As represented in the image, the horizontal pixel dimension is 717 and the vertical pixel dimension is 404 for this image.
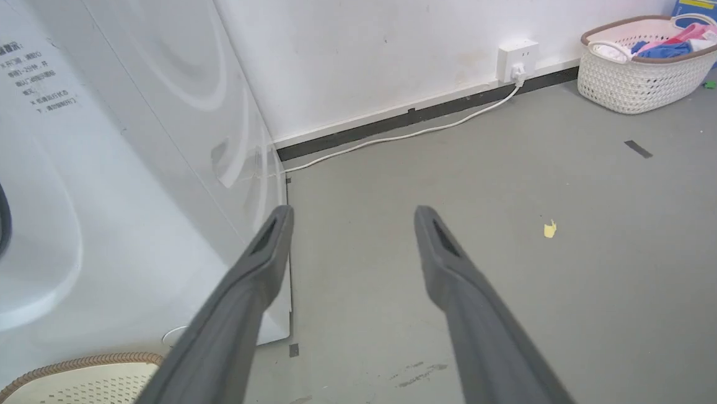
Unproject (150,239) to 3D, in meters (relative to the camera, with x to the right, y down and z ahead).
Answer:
(-0.207, 0.038, 0.291)

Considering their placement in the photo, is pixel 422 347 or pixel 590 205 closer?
pixel 422 347

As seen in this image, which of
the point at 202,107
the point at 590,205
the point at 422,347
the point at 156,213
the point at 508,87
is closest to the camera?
the point at 156,213

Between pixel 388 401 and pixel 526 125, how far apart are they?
28.81 inches

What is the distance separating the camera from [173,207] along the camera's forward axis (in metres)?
0.272

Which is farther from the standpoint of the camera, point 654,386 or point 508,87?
point 508,87

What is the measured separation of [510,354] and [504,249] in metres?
0.565

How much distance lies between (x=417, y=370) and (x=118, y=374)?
424 mm

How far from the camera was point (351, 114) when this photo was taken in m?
0.832

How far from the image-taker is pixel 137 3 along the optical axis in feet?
0.915

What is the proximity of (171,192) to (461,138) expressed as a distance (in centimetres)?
72.7

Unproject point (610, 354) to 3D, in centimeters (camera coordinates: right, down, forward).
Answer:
(35.2, 21.3, 42.5)

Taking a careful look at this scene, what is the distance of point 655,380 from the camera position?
0.392 meters

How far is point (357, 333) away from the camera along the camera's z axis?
0.511m

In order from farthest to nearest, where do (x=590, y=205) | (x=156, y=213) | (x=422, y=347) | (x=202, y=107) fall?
(x=590, y=205) → (x=422, y=347) → (x=202, y=107) → (x=156, y=213)

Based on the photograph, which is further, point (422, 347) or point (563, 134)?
point (563, 134)

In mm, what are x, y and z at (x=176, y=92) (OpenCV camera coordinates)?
(-200, -121, 319)

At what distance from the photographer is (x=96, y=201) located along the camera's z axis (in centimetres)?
25.0

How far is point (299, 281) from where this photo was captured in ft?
1.971

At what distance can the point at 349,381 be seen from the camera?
0.460 metres

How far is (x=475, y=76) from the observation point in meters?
0.835

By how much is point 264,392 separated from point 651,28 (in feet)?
4.133

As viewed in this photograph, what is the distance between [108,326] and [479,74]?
0.952 m
